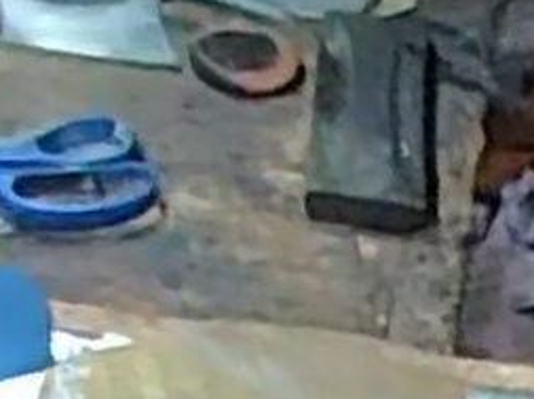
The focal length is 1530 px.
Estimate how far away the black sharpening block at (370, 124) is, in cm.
71.0
